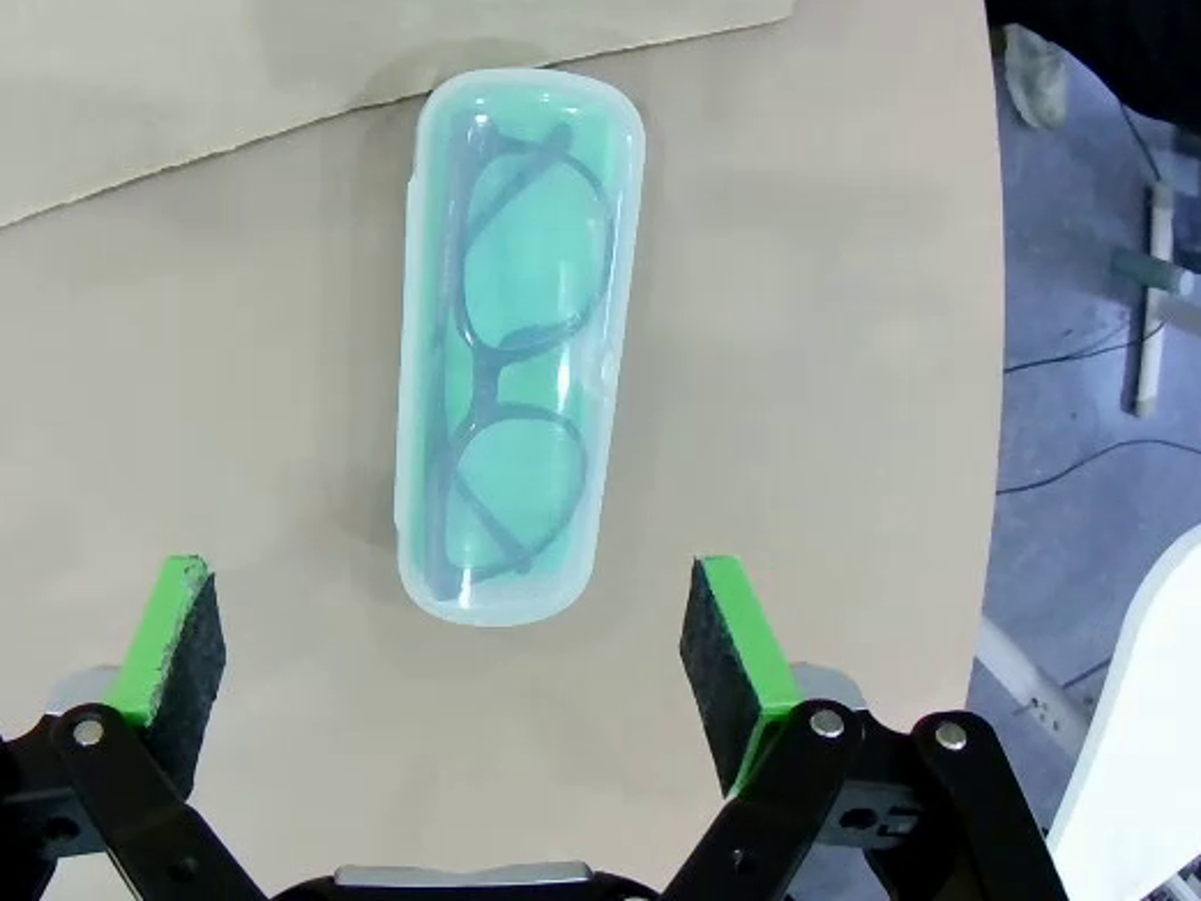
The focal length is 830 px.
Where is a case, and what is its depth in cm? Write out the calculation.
Position in the image: (519, 349)
Endpoints: (402, 337), (618, 358)
Apparent size = sqrt((618 - 402)^2 + (358 - 337)^2) = 217 px
Actual size ≈ 6.1 cm
Distance from the camera = focal length * actual size / apparent size = 830 * 6.1 / 217 = 23.3 cm
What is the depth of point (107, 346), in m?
0.229
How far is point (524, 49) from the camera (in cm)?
21.2
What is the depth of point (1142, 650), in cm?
39.3
